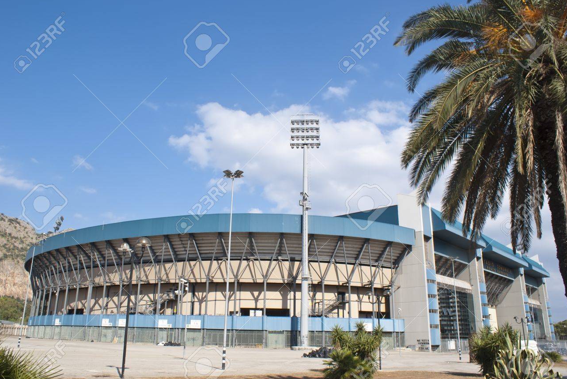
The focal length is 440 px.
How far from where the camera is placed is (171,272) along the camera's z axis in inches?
1862

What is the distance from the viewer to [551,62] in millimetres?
12236

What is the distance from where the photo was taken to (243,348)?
132 feet

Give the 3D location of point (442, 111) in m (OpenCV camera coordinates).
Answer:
(4.34, -2.12, 11.92)

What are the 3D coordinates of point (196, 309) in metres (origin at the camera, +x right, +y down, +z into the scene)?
(-9.30, 12.82, 46.50)

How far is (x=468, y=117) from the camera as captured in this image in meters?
12.9

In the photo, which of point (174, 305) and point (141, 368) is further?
point (174, 305)

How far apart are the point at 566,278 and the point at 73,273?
5526 centimetres

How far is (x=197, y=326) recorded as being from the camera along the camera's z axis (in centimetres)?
4159

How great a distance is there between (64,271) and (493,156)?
56.1 meters

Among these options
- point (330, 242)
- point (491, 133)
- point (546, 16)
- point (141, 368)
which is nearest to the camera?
point (546, 16)

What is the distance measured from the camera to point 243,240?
44.2 metres

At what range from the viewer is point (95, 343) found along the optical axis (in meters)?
43.2

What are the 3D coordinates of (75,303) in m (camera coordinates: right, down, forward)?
(-25.83, 14.19, 54.08)

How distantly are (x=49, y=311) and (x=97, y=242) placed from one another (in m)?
20.1

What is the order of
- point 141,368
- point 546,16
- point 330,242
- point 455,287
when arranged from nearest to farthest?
point 546,16 < point 141,368 < point 330,242 < point 455,287

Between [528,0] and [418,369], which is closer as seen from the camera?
[528,0]

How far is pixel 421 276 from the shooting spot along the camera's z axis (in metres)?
47.6

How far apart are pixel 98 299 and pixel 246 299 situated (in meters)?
20.2

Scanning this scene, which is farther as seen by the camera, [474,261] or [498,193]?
[474,261]

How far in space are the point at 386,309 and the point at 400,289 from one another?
3.29m

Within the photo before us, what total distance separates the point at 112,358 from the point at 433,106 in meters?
20.8

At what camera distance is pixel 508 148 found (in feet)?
45.9
